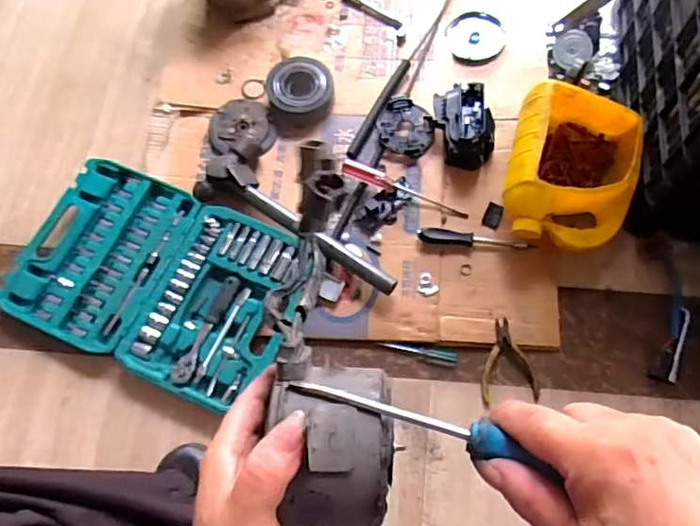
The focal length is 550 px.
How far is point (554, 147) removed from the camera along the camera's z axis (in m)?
0.802

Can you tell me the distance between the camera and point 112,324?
0.786m

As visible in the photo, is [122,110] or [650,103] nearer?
[650,103]

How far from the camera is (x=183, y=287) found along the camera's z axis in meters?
0.796

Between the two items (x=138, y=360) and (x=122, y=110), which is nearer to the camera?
(x=138, y=360)

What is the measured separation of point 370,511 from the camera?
0.963ft

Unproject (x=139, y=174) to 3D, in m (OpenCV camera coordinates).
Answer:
(-0.311, -0.133, 0.873)

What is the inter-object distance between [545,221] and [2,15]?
105.2 cm

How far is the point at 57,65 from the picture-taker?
1.028m

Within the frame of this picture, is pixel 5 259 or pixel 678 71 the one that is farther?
pixel 5 259

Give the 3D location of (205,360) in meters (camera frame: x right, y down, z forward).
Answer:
(-0.188, 0.130, 0.757)

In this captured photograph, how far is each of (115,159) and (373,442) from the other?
77.0 cm

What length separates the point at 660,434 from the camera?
234 mm

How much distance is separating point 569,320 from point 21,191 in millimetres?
857

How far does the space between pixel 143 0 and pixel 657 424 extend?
1.104 m

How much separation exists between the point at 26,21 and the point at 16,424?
2.414 feet

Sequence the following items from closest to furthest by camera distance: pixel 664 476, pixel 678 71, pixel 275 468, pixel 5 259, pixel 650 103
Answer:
pixel 664 476
pixel 275 468
pixel 678 71
pixel 650 103
pixel 5 259

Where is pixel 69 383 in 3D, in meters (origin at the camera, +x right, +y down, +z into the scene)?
(-0.374, 0.164, 0.795)

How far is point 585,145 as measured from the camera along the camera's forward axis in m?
0.808

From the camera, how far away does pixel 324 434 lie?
29.4 cm

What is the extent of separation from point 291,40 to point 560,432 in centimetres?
88.4

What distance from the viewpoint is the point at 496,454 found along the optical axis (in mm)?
274

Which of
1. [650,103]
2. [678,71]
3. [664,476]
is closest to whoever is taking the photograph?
[664,476]
